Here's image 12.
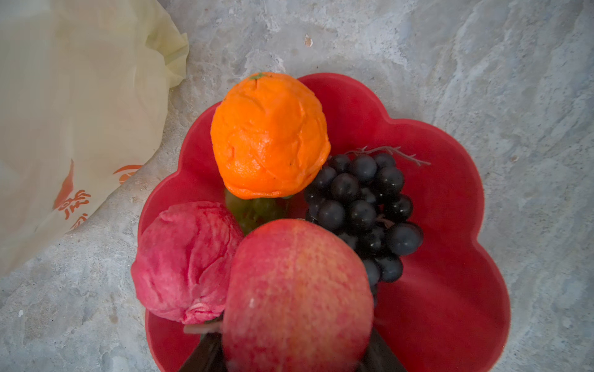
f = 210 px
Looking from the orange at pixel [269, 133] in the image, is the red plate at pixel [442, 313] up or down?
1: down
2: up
1
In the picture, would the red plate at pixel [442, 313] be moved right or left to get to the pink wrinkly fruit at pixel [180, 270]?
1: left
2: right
1
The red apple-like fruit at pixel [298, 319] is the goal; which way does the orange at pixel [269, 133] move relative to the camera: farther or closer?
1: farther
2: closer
2
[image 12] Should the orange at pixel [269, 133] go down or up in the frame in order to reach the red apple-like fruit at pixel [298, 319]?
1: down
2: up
1
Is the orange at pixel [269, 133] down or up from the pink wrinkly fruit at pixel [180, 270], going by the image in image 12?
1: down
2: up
2
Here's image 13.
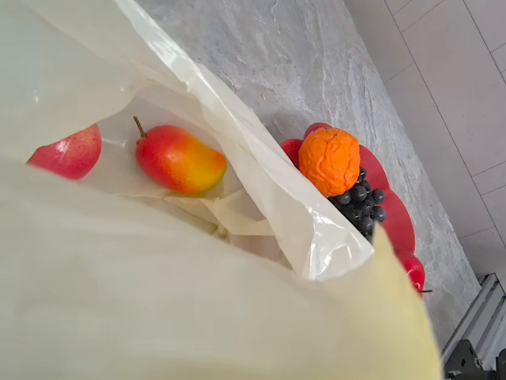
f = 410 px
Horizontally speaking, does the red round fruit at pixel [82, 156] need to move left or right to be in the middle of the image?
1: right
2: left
1
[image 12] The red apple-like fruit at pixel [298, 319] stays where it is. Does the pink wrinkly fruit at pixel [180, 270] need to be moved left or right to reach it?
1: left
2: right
2
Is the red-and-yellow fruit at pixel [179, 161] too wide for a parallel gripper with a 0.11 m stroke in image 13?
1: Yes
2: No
2
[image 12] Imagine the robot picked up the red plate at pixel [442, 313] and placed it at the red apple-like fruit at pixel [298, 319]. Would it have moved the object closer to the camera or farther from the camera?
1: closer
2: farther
1
